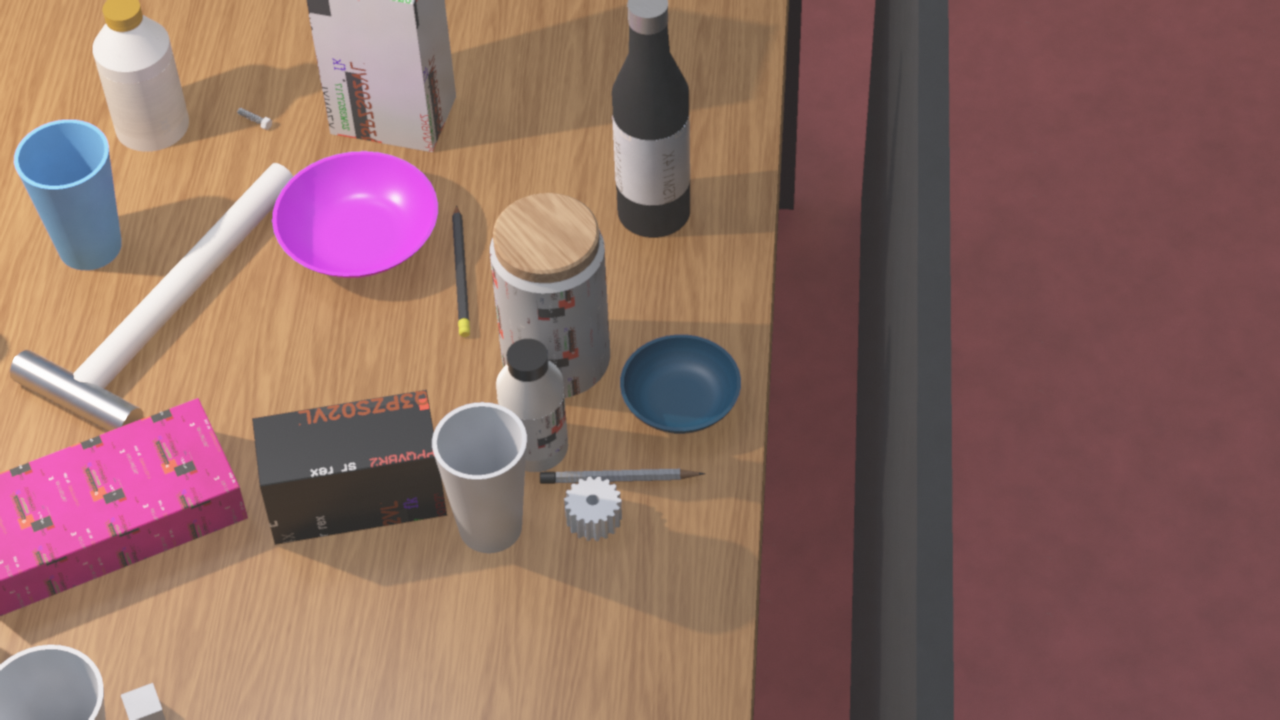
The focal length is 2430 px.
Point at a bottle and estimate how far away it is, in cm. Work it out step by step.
Position in the image: (139, 78)
Endpoints: (102, 82), (175, 64)
Size in the image = sqrt((175 - 102)^2 + (82 - 64)^2) = 75 px
True size: about 6.0 cm
Depth = focal length * true size / size in the image = 2430 * 6.0 / 75 = 194.4 cm
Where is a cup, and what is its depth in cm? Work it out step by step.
Position in the image: (72, 190)
Endpoints: (46, 124), (113, 258)
Size in the image = sqrt((113 - 46)^2 + (258 - 124)^2) = 150 px
True size: about 12.0 cm
Depth = focal length * true size / size in the image = 2430 * 12.0 / 150 = 194.4 cm
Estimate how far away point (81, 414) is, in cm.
185.1
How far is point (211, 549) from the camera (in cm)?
179.0
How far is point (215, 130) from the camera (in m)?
2.05
